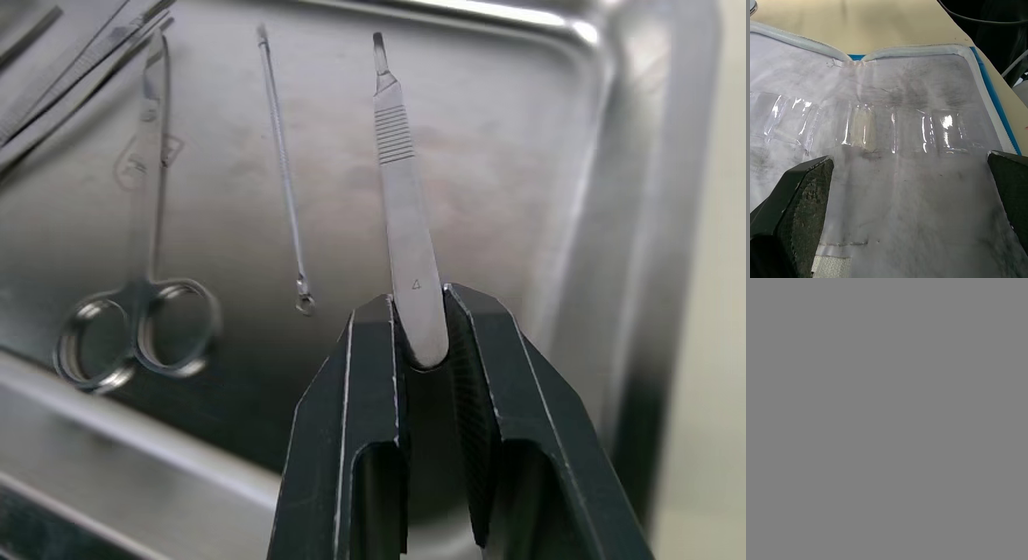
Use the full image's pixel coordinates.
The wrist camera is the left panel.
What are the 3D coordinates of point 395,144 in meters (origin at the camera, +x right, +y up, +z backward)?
(0.006, 0.032, -0.109)

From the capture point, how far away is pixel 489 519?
2.58 inches

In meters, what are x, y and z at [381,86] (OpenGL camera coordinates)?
(0.002, 0.053, -0.125)

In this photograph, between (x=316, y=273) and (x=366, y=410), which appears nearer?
(x=366, y=410)

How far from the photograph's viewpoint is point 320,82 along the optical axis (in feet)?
0.469

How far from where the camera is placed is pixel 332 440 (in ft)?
0.198

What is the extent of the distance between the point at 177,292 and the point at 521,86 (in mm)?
113

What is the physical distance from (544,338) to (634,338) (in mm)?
18

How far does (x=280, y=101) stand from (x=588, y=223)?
9.7cm

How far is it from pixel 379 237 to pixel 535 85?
0.067 m

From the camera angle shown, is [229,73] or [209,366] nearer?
[209,366]

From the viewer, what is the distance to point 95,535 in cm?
9.1

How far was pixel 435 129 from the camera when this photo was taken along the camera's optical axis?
0.128m

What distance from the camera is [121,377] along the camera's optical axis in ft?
0.363

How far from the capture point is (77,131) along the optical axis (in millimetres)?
151

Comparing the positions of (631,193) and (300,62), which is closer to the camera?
(631,193)

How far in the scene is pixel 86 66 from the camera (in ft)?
0.516
